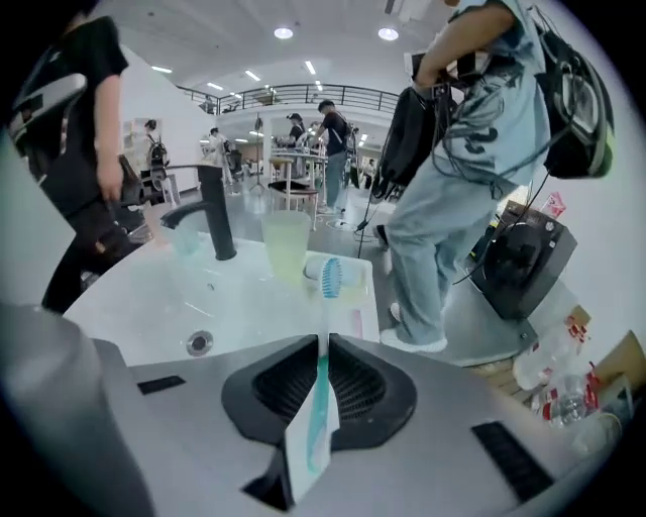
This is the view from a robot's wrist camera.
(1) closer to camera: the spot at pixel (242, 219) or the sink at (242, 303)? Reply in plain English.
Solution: Of the spot at pixel (242, 219) and the sink at (242, 303), nearest the camera position is the sink at (242, 303).
